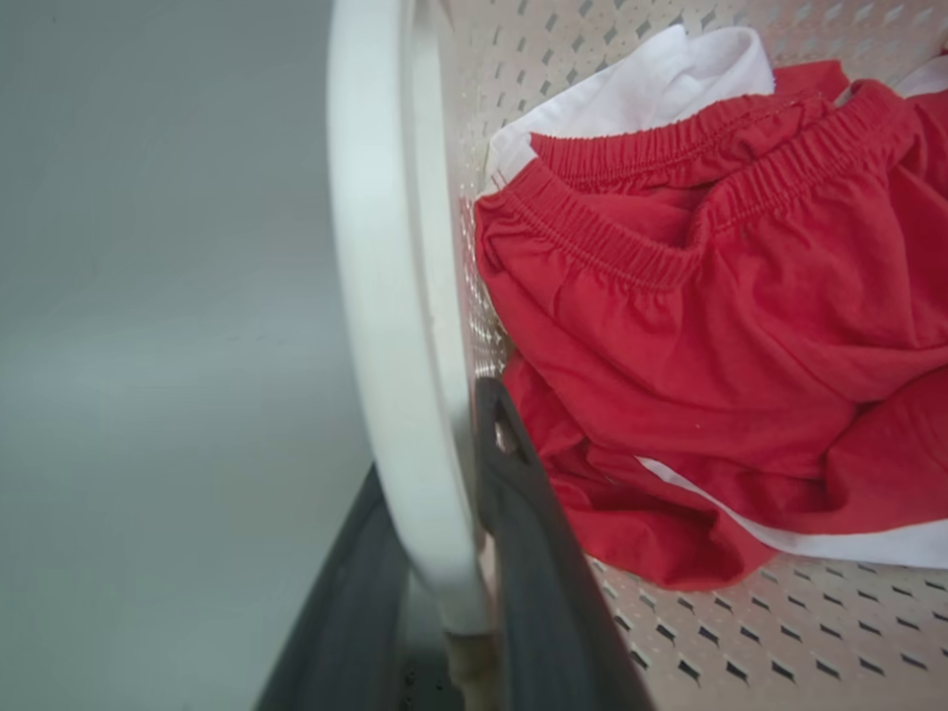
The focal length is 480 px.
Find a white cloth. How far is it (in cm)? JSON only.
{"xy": [659, 83], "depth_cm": 17.5}
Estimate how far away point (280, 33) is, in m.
0.328
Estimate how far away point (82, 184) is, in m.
0.324
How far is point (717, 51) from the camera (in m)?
0.174
